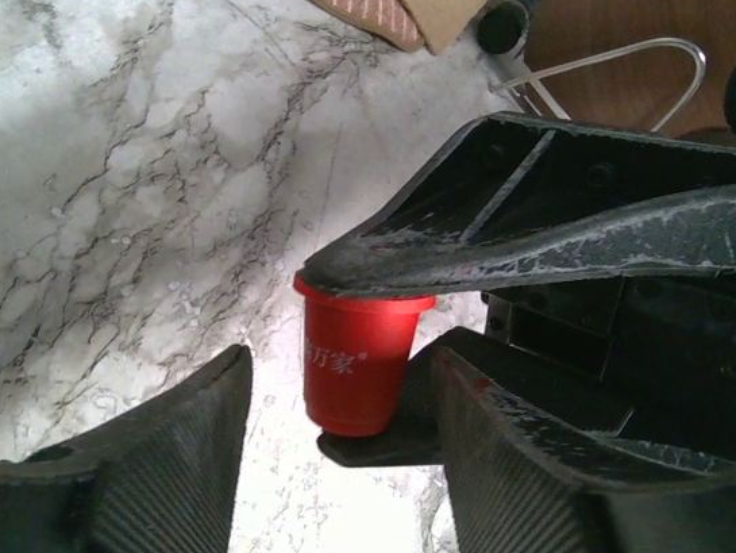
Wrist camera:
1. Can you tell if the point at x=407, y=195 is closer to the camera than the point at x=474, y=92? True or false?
true
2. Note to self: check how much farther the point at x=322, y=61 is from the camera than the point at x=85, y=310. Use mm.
approx. 150 mm
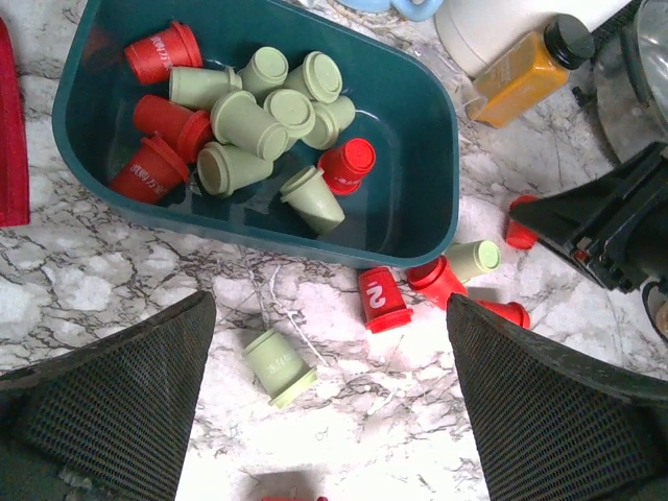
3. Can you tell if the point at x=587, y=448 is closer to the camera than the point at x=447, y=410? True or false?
true
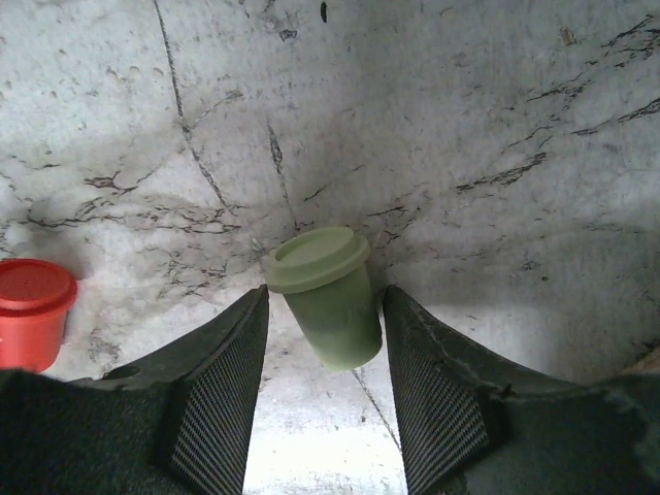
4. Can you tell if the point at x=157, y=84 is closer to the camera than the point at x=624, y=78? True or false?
false
